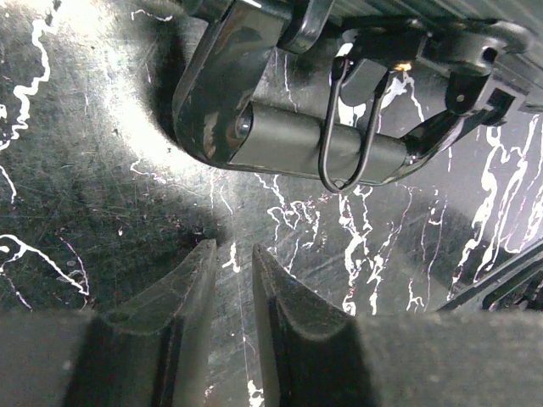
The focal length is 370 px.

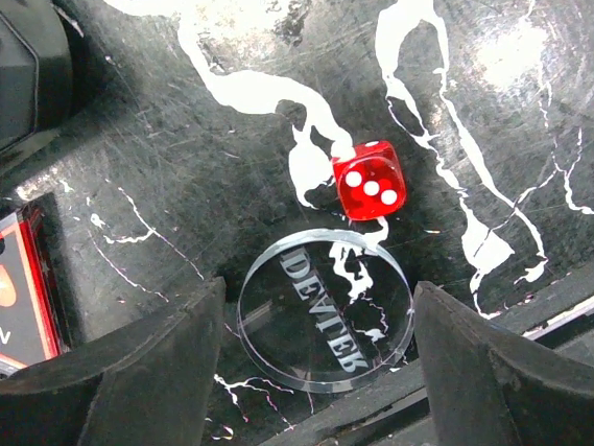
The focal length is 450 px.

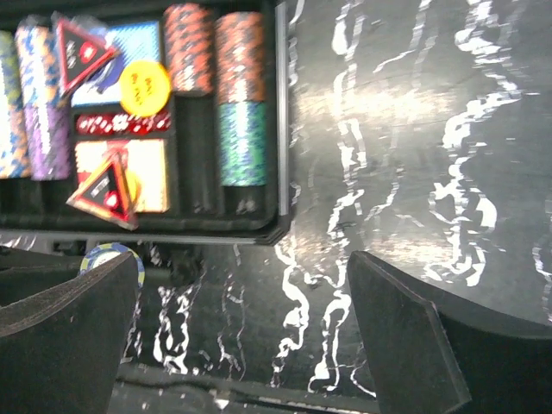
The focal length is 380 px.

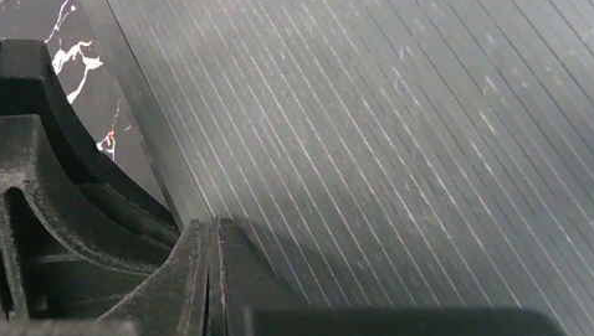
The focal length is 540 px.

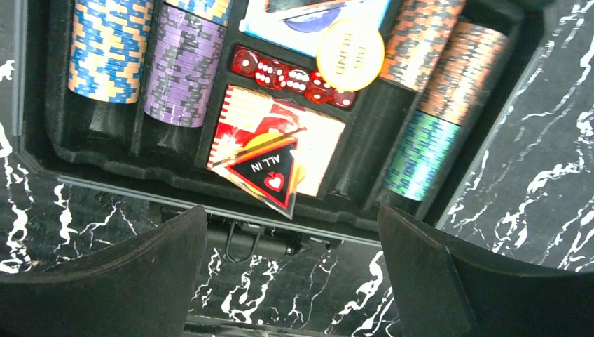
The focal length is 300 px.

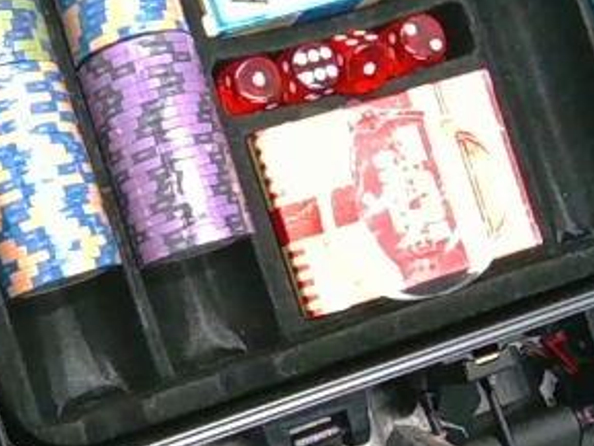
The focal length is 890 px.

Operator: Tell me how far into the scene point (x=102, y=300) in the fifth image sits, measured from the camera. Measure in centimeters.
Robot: 6.7
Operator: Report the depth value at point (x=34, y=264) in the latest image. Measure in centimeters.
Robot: 25.4
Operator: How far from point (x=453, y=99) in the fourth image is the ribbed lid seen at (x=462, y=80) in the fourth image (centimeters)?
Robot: 0.4
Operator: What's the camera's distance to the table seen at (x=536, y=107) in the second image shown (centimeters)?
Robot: 12.7
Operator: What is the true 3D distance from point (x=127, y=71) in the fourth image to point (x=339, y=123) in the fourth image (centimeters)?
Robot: 7.6
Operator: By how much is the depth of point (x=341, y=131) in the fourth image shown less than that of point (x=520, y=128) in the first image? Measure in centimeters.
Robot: 14.8
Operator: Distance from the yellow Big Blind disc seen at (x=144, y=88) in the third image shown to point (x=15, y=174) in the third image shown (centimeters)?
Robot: 16.0
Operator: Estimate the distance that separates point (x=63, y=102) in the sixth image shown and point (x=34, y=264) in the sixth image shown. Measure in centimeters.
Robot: 5.2
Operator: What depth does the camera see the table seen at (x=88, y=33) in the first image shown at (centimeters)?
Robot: 10.2
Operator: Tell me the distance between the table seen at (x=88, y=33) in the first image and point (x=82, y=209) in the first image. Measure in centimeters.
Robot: 5.5
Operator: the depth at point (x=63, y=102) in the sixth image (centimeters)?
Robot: 27.1
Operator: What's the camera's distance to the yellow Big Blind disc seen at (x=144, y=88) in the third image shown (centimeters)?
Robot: 32.6
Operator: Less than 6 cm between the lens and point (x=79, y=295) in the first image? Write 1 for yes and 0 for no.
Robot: 0
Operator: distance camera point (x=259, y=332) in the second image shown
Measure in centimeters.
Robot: 15.7
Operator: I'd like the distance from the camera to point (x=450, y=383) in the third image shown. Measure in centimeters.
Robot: 7.7
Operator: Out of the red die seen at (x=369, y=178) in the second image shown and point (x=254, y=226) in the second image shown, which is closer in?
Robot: red die seen at (x=369, y=178) in the second image shown
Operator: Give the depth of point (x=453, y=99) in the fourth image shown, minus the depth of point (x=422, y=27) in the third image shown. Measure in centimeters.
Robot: -19.6
